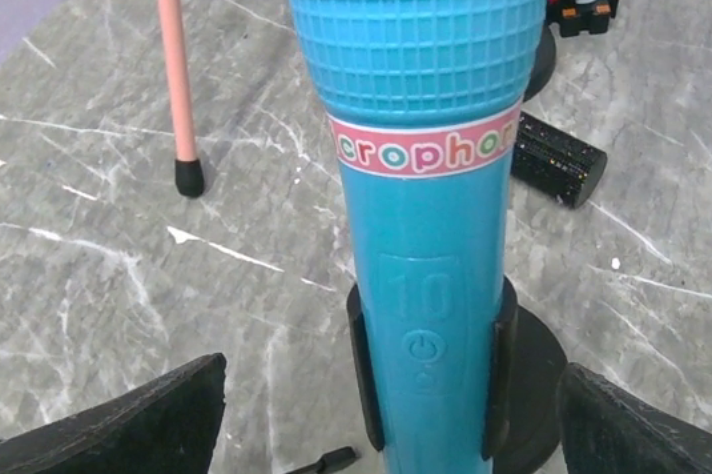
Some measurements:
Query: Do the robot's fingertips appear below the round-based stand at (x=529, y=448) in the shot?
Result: no
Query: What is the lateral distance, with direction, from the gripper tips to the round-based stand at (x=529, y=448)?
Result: 68 mm right
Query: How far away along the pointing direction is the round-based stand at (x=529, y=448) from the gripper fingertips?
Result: ~55 mm
